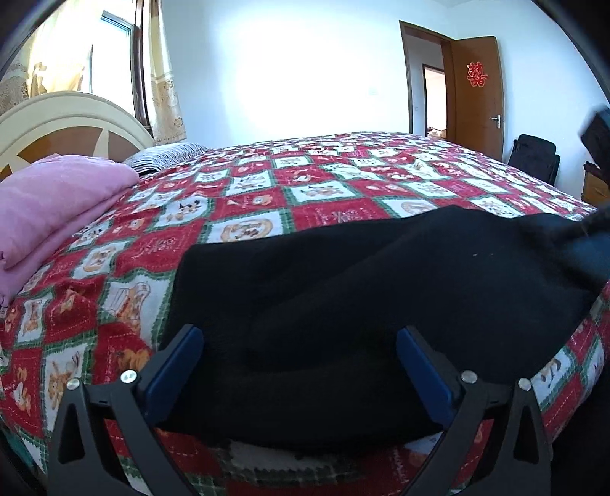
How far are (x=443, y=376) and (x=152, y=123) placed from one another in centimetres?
190.2

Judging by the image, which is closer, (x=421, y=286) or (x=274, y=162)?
(x=421, y=286)

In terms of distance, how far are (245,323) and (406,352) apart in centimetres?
7.9

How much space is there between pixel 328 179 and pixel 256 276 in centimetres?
27.5

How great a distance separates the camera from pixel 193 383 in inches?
3.54

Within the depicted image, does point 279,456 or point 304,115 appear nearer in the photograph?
point 279,456

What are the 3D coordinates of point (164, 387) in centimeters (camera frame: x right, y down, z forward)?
(-4.7, 4.5, 6.4)

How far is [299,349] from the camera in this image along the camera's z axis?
0.333ft

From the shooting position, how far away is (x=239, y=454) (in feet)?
0.240

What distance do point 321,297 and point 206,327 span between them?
6.3 cm

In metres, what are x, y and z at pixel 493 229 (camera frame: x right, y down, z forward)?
(0.190, -0.030, 0.165)

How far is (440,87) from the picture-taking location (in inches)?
116.18

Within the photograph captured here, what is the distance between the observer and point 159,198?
40.9 centimetres

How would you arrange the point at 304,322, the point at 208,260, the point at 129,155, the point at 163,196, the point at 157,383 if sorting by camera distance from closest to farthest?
the point at 157,383
the point at 304,322
the point at 208,260
the point at 163,196
the point at 129,155

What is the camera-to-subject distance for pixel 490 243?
5.97 inches

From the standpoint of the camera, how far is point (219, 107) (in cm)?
183.4

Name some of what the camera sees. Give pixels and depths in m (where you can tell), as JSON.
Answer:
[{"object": "brown door", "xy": [476, 95]}, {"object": "folded pink blanket", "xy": [50, 206]}, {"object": "striped pillow", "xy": [164, 158], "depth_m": 0.902}, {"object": "dark bag", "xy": [534, 160]}]

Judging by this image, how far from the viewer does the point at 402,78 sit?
5.950 feet
